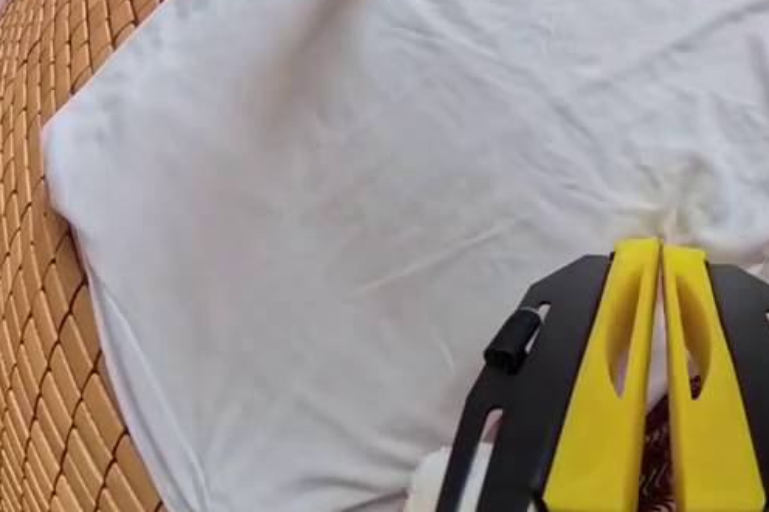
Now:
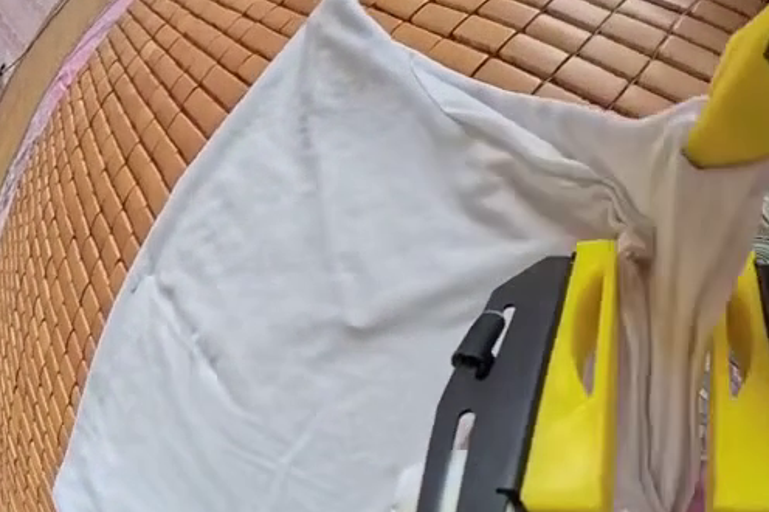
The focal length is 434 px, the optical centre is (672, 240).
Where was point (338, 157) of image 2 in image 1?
out of view
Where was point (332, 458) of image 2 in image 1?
[538, 59]
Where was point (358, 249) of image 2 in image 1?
out of view
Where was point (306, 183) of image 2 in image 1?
out of view
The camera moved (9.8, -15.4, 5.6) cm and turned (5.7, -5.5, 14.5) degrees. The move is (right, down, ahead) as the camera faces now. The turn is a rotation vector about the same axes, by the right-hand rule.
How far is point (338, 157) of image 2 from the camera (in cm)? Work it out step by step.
Same point in image 1: out of view, so can't triangulate
Depth ≈ 20.6 cm
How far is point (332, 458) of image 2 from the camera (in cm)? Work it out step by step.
Same point in image 1: (538, 59)
Lens distortion: too large to triangulate
Depth ≈ 15.3 cm
